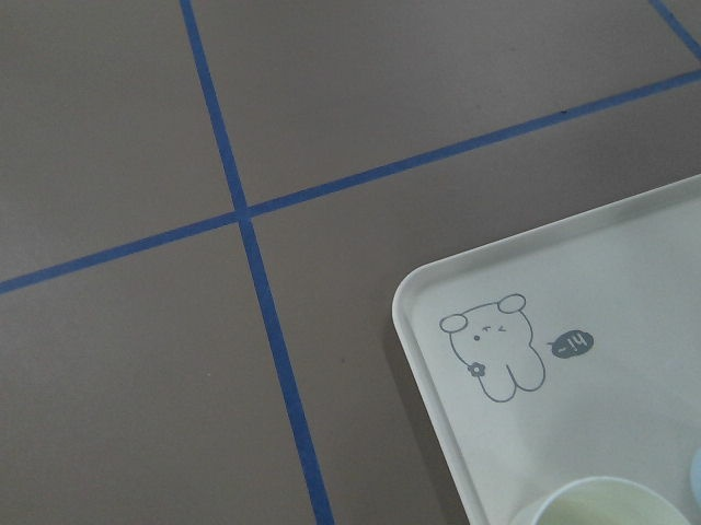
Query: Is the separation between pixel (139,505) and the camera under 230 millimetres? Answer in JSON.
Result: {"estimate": false}
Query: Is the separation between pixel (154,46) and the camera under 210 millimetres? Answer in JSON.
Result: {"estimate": false}
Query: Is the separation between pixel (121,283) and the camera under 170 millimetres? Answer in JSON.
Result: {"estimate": false}
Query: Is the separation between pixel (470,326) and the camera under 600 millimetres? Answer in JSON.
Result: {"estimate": true}
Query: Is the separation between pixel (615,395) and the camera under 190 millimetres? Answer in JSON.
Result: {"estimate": false}
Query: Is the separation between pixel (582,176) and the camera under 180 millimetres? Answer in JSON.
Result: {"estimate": false}
